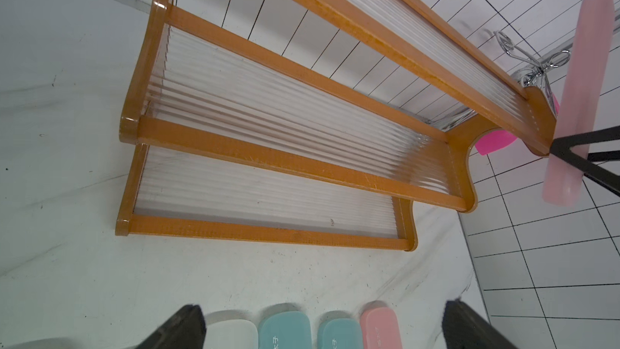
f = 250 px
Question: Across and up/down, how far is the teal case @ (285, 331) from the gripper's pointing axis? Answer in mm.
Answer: left 40, down 253

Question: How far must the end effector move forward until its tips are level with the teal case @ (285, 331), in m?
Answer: 0.153

